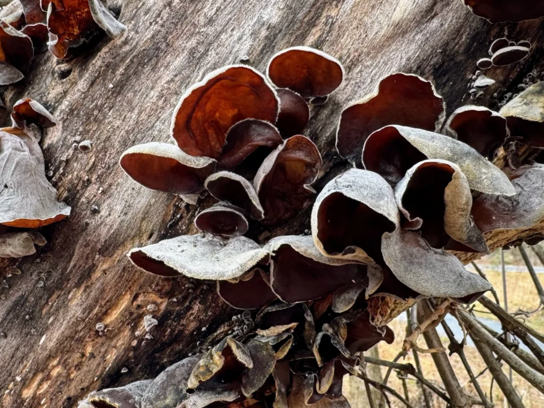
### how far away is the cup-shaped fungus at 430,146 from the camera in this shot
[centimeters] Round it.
~31 centimeters

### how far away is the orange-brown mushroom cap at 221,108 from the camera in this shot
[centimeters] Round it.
~35 centimeters

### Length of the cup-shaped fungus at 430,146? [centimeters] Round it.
~7 centimeters

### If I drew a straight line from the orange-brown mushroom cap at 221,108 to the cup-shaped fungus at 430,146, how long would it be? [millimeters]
~102 millimeters

